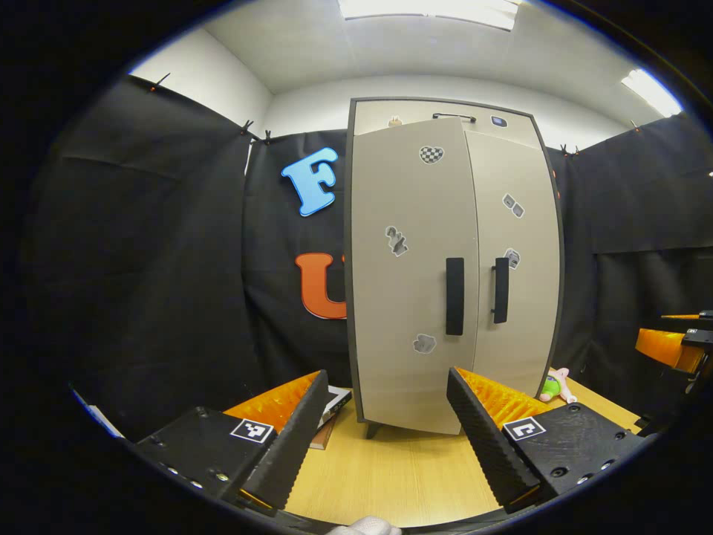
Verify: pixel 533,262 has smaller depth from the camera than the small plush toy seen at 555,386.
Yes
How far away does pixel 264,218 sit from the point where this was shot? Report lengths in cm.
100.1
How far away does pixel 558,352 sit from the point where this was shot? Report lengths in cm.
79.2
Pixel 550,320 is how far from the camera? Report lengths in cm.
38.8
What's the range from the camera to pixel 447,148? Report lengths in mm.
346
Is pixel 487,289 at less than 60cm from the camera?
Yes
